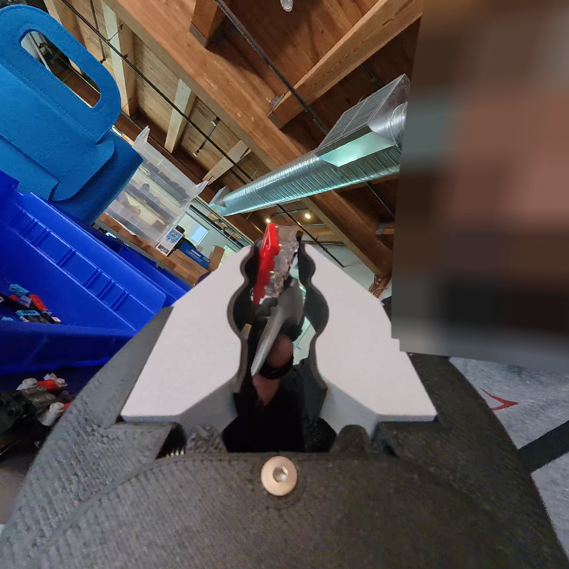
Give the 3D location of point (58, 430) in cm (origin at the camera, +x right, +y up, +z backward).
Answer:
(-4.7, -3.0, -6.1)

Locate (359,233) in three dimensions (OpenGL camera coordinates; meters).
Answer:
(1.205, 0.824, -4.689)

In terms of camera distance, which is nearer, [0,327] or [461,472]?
[461,472]

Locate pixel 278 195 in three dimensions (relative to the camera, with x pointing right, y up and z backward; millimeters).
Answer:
(-89, 1274, -4098)

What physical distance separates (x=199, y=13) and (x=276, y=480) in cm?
419.6

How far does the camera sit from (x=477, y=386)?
304 millimetres

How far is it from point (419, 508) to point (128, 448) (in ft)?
0.176

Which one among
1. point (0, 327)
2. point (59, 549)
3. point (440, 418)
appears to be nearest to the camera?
point (59, 549)

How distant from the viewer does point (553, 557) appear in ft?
0.152

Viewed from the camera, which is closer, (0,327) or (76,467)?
(76,467)

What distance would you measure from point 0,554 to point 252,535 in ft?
0.129

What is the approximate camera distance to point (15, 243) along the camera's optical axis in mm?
359

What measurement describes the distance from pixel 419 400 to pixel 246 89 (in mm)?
4405

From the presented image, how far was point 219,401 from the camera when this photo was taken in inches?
2.70

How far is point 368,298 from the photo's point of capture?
0.324ft

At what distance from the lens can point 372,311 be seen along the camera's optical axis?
9.3 centimetres

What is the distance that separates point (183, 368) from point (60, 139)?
56.2cm

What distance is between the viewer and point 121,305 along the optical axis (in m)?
0.344

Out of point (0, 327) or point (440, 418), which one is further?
point (0, 327)

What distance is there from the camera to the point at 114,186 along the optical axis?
52.3 cm

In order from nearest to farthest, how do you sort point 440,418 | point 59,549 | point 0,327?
point 59,549 → point 440,418 → point 0,327

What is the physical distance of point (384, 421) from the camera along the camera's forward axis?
64 mm

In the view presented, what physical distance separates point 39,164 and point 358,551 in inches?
23.97
